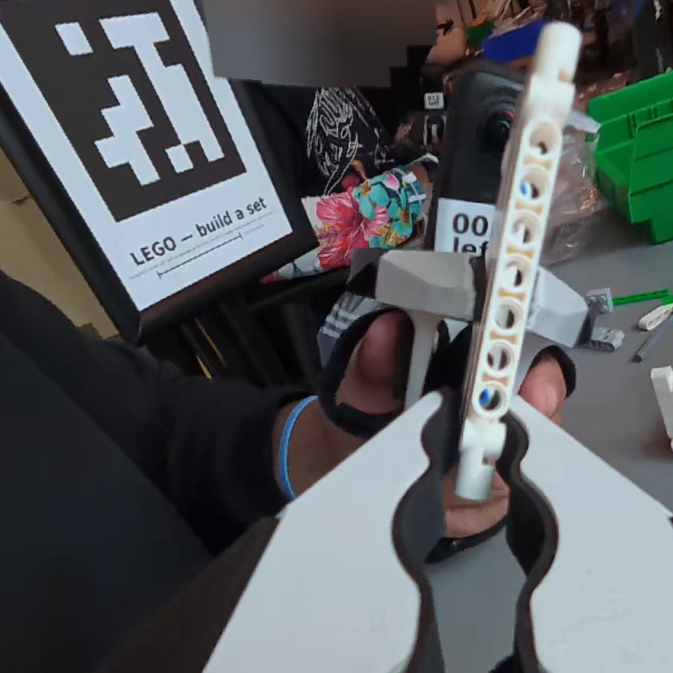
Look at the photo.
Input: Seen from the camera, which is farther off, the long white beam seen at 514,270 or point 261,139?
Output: The farther one is point 261,139.
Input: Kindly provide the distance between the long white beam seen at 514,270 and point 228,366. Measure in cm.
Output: Approximately 60.7 centimetres.
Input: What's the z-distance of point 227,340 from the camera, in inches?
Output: About 26.9 inches.
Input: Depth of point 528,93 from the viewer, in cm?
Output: Estimated at 11.7 centimetres.
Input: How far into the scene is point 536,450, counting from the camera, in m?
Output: The camera is 0.103 metres from point 536,450.
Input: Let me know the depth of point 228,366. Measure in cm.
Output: Close to 70.7 centimetres.
